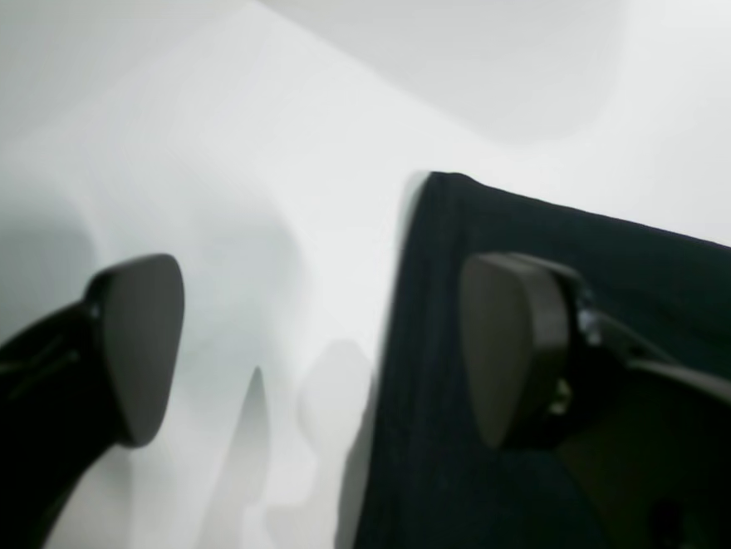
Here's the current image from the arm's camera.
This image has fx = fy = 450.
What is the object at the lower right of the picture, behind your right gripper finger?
A piece of dark fabric

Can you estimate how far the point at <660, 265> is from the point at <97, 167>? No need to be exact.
Around 26cm.

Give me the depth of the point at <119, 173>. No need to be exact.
21cm, roughly.

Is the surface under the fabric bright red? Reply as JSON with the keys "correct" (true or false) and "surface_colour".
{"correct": false, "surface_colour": "white"}

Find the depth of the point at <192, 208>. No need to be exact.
About 20cm from the camera.

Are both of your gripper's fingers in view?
Yes, both are visible.

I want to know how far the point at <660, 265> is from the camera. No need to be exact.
20cm.

